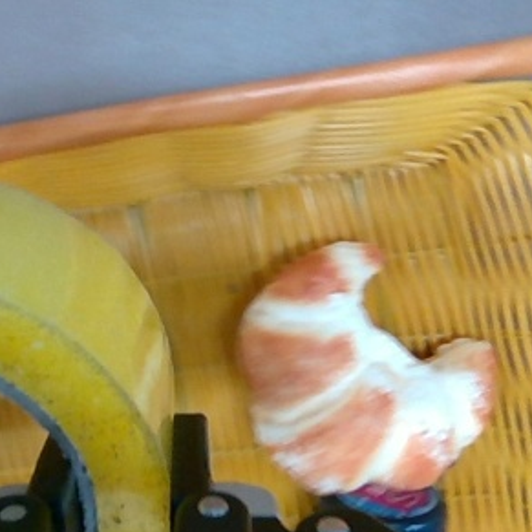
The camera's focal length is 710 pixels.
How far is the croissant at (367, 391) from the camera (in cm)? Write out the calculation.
Actual size ≈ 9.1 cm
Opposite edges: (254, 300), (454, 462)
Size in the image = sqrt((454 - 254)^2 + (462 - 300)^2) = 257 px
Depth = focal length * actual size / size in the image = 710 * 9.1 / 257 = 25.1 cm
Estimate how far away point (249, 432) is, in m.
0.29
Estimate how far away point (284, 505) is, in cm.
29.6
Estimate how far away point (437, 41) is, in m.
0.28
